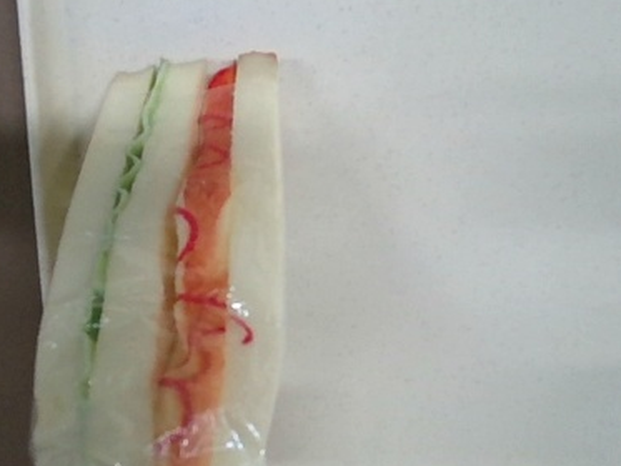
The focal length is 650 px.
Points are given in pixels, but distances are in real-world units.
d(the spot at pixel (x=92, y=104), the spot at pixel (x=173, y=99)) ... 30 mm
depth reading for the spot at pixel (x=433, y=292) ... 216 mm
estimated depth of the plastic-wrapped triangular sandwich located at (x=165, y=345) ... 121 mm
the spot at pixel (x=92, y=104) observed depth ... 187 mm
